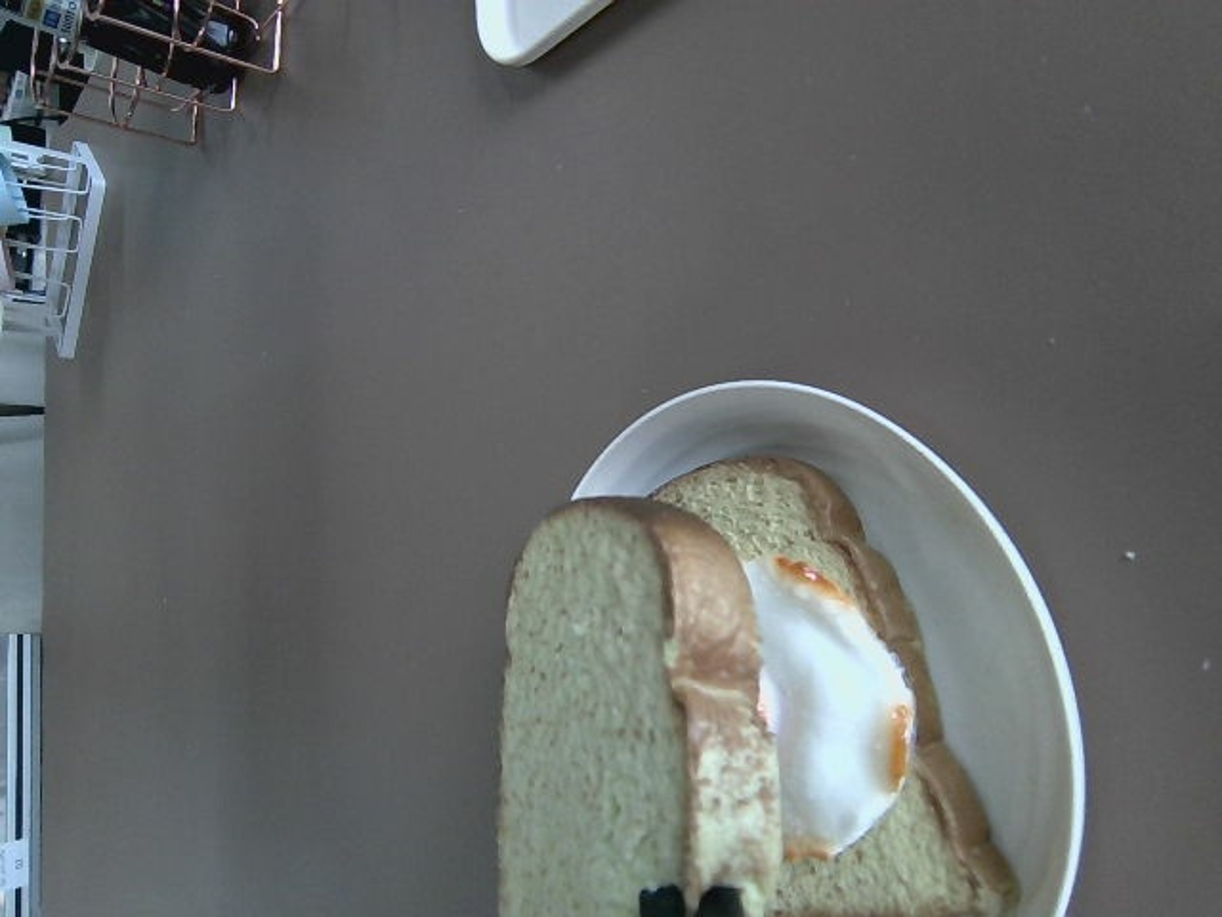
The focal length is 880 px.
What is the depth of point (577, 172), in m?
0.376
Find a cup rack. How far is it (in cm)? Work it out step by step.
Position in the image: (58, 190)
Endpoints: (53, 151), (53, 339)
Size in pixels = 339 − 151 = 188 px
True size ≈ 24.2 cm
Depth = focal length × true size / size in pixels = 880 × 24.2 / 188 = 113.3 cm
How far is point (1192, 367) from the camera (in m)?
0.208
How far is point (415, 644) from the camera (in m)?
0.462
